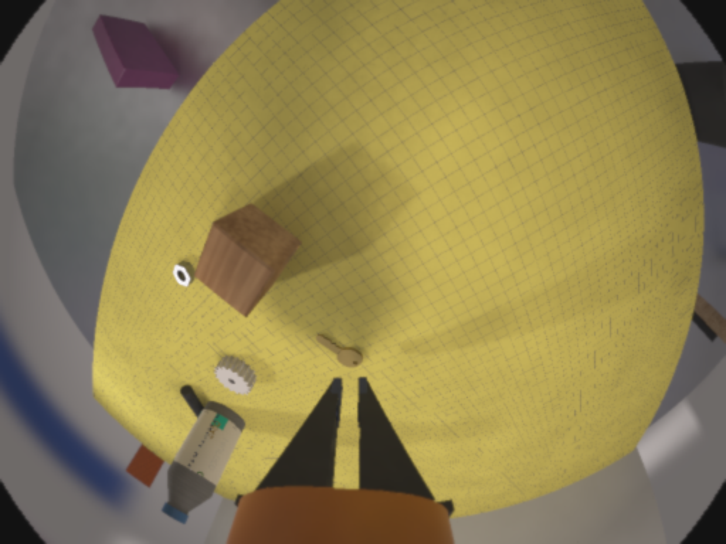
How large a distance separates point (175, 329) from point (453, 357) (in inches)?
9.95

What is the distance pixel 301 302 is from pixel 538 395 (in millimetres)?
224

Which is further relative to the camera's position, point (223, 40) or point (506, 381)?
point (223, 40)

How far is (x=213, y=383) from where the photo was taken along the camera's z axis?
0.781ft

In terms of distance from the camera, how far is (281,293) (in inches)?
6.46

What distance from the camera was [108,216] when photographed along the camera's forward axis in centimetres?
109.5

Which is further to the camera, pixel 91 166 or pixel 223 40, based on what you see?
pixel 91 166

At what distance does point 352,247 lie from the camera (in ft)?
0.466

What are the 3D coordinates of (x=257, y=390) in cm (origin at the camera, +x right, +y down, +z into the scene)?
(-10.5, 11.8, 22.5)

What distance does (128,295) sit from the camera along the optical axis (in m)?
0.201

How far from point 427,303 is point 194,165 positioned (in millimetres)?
170

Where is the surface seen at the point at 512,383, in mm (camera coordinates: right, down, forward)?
(124, 92, 177)

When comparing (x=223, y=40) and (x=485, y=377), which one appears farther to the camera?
(x=223, y=40)

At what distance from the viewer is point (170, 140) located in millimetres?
123

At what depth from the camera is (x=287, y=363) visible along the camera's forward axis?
0.644 ft

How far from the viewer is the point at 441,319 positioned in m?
0.156

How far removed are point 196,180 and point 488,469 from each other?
1.538ft
